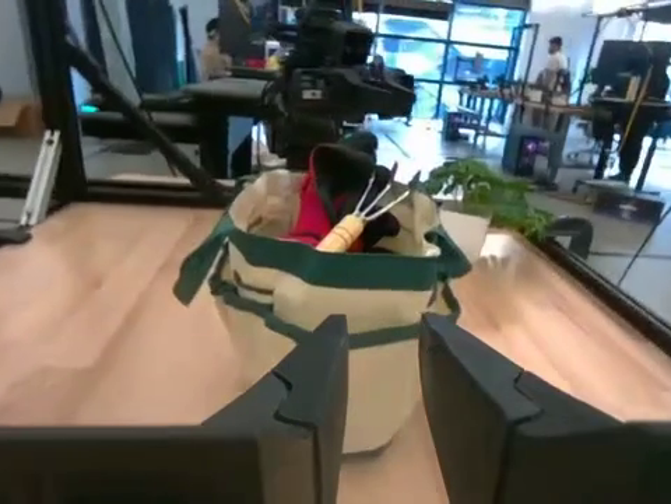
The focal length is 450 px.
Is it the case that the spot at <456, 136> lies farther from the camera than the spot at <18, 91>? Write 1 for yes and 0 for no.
1
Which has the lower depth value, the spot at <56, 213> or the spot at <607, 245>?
The spot at <56, 213>, by the look of it.
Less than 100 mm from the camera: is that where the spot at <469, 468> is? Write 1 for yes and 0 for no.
1
